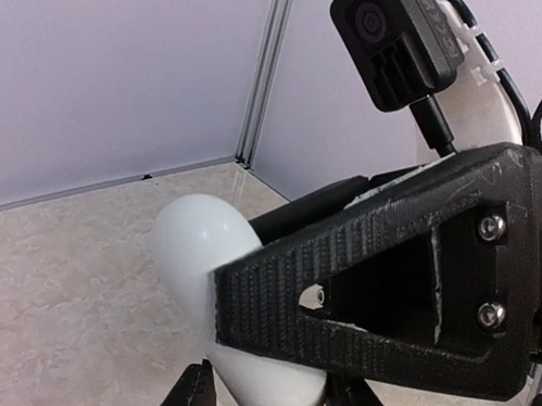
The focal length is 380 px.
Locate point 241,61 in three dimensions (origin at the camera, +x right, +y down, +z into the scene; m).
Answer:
(-0.059, -0.287, 0.742)

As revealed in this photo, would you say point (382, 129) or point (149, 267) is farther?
point (382, 129)

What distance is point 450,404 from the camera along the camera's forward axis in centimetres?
39.4

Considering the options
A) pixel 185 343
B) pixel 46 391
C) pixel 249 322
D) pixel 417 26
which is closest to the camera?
pixel 249 322

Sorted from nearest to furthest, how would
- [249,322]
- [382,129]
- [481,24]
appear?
[249,322] < [481,24] < [382,129]

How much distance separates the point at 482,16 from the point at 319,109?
1.167ft

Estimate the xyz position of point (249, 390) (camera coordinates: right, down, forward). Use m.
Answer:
(-0.005, 0.042, 0.078)

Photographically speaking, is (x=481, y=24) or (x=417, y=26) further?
(x=481, y=24)

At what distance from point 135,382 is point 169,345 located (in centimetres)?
6.2

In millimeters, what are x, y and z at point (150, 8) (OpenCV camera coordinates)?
(-195, -315, 545)

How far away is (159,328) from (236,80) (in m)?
0.530

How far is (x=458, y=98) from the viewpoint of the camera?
123mm

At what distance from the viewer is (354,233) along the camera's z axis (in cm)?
7.2

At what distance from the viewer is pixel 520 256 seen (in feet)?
0.253

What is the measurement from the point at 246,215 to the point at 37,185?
364mm

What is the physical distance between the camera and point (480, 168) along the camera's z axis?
78mm

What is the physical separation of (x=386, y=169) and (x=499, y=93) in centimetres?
55.3

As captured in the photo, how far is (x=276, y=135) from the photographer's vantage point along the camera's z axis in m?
0.823

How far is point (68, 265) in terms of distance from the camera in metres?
0.449

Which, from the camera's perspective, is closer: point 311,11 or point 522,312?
point 522,312

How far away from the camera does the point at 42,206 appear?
52.9 cm

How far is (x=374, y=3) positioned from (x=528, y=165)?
0.075 meters

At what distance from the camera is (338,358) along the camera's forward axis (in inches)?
2.78
